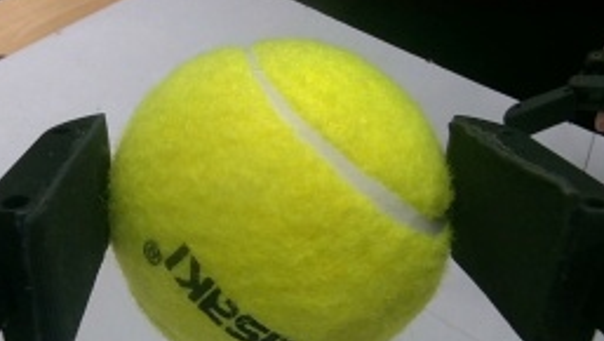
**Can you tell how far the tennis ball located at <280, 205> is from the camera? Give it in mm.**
It's 82 millimetres away.

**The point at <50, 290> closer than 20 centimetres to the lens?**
yes

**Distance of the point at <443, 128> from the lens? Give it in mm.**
Looks like 410 millimetres.

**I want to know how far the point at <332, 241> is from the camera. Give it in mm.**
That's 84 millimetres.

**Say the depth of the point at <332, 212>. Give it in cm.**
8.3 centimetres.

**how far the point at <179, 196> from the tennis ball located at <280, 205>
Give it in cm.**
Close to 1.8 centimetres.

